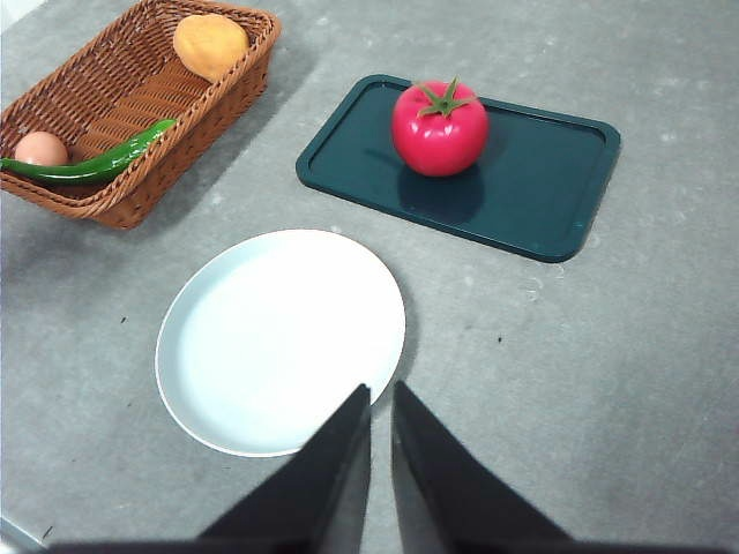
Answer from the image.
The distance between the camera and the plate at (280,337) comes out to 15.4 inches.
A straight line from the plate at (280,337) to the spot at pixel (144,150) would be 7.9 inches long.
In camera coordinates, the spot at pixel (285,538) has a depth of 2.6 inches.
